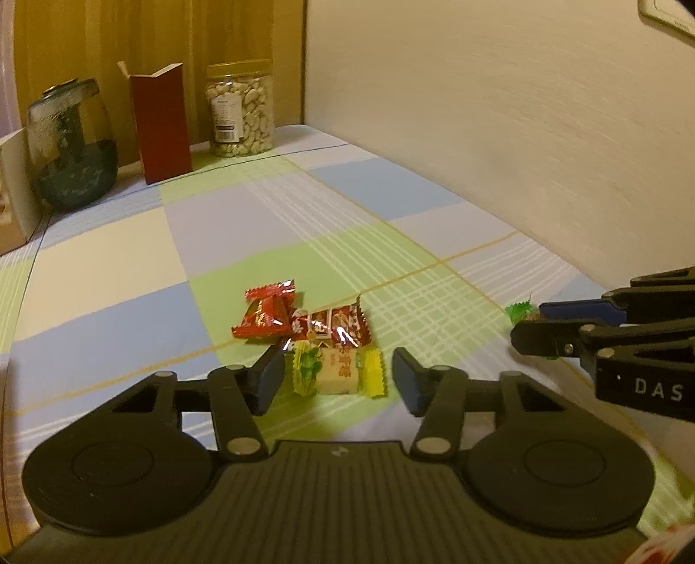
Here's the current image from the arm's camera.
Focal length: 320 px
est. distance the point at (291,100) to the red foil candy at (266,314)	51 cm.
camera proximity the point at (126,136) vs the point at (610,321)	The point at (610,321).
the point at (256,50) vs the red foil candy at (266,314) closest	The red foil candy at (266,314).
distant one of the point at (366,171), the point at (291,100)	The point at (291,100).
range to the point at (311,191)	34 cm.
depth reading for the point at (461,99)	30 cm.
distance between the point at (461,99) and the point at (256,50)	37 cm.
